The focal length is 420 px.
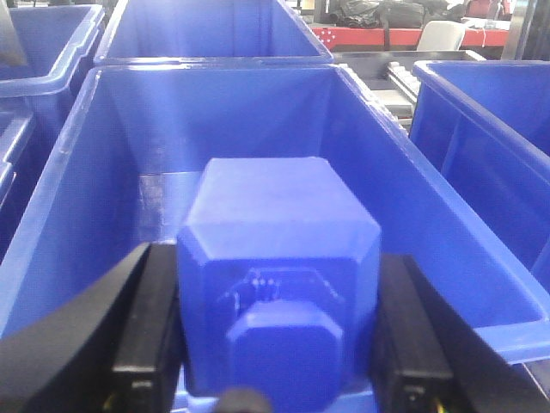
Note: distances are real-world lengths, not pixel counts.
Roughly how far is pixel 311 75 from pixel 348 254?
56.6 cm

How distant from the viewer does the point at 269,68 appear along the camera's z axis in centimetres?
60.3

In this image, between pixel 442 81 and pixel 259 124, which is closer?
pixel 442 81

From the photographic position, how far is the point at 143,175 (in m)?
0.657

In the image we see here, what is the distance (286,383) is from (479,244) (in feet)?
0.948

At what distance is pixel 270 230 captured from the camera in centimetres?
8.2

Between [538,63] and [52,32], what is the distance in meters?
0.808

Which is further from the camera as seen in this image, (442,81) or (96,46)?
(96,46)

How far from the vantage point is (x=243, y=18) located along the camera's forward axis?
0.996 metres

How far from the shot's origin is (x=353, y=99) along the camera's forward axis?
0.549 metres

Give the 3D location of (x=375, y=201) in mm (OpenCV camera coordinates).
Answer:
(130, 16, 492)

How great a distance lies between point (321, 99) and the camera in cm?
63.3

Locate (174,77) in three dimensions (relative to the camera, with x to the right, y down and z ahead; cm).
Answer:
(-12.4, -15.2, 58.7)

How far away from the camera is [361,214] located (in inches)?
3.47

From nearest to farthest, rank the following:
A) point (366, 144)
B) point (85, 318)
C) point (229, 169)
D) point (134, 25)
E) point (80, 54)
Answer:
point (85, 318) → point (229, 169) → point (366, 144) → point (80, 54) → point (134, 25)

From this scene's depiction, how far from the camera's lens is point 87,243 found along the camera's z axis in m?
0.422

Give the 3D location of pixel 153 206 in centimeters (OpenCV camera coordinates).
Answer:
(-15.6, 2.7, 59.8)

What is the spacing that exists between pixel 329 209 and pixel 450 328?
3.2 centimetres

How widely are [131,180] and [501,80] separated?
23.31 inches

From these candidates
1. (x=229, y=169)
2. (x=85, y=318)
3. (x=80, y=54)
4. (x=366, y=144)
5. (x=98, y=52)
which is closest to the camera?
(x=85, y=318)

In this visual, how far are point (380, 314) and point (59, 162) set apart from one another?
372mm

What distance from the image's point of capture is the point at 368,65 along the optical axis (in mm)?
1117

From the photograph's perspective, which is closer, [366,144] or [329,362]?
[329,362]
